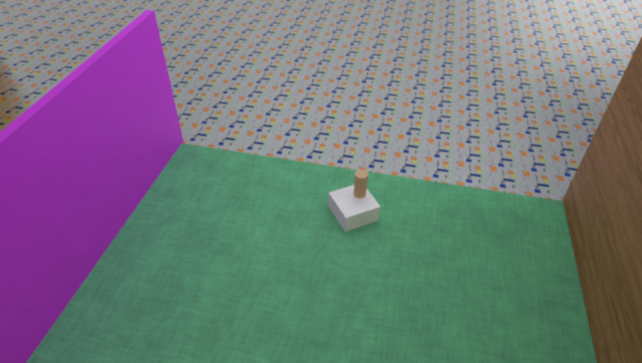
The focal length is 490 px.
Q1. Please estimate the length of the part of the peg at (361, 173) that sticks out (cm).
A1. 6.4

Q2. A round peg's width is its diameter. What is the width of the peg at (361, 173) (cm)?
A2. 3.0

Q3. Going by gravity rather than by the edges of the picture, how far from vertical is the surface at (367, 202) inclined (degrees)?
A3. 90

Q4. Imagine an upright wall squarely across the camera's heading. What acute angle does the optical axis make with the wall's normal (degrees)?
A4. 42

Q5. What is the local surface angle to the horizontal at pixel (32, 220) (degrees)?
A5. 90

